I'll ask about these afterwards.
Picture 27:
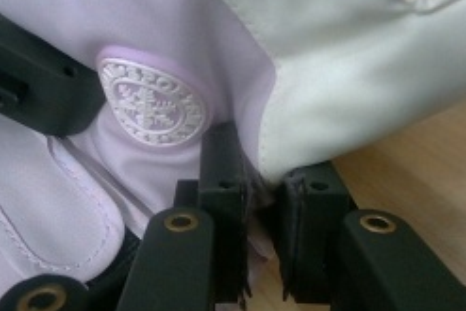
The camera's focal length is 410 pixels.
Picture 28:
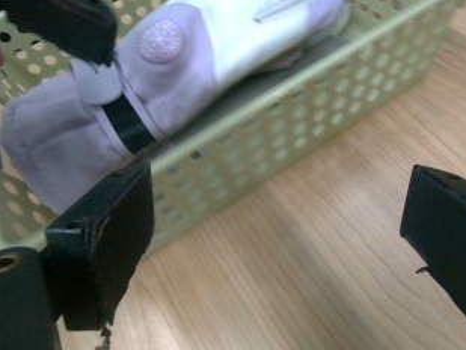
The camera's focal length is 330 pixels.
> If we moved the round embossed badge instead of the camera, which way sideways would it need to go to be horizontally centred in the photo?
right
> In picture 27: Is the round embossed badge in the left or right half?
left
